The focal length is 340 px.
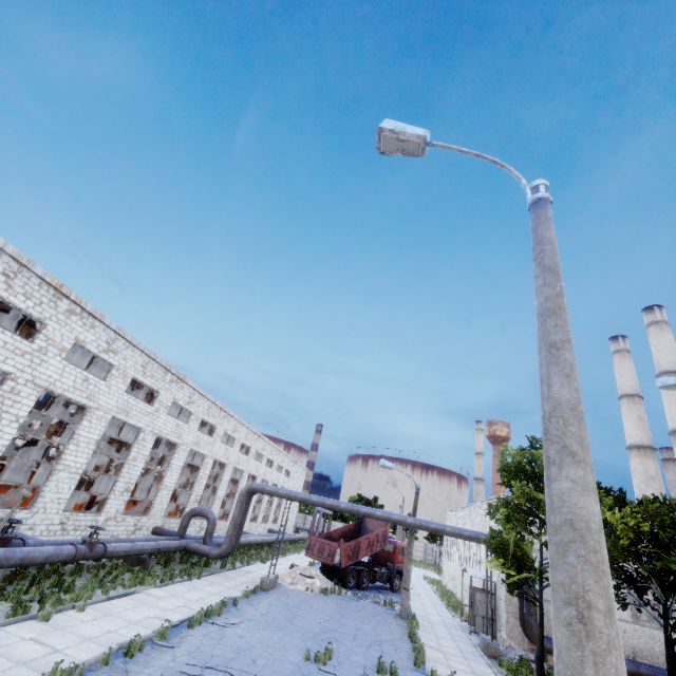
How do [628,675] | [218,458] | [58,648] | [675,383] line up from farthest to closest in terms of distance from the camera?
1. [218,458]
2. [628,675]
3. [675,383]
4. [58,648]

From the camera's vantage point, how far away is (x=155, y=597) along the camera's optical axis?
14156mm

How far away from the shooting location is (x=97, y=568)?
51.4 ft

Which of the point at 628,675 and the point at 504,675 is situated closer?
the point at 504,675

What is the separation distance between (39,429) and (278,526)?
33707 millimetres

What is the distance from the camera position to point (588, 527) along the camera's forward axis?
102 inches

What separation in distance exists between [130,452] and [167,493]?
230 inches

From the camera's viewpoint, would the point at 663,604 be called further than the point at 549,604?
No

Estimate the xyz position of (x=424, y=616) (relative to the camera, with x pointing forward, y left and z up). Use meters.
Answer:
(22.20, -5.65, -18.28)

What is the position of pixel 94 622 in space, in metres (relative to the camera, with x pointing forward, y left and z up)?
(10.71, 7.72, -9.02)

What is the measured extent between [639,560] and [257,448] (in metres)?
34.8

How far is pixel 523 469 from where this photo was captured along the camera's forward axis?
669 inches

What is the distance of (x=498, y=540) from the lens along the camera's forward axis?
571 inches

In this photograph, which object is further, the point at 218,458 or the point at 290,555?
the point at 290,555

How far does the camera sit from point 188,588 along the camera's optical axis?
16.4 m

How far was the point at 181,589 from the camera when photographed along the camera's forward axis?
15961 mm

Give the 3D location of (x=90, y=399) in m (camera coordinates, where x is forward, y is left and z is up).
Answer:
(18.33, 13.43, -3.35)

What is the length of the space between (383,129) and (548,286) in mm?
3698

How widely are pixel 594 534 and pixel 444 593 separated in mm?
38324

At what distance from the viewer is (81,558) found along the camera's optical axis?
45.4 ft

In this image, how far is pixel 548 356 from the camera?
11.1 feet

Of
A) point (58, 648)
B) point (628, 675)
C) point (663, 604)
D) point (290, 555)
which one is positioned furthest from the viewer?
point (290, 555)

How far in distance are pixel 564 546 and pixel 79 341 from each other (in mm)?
21095
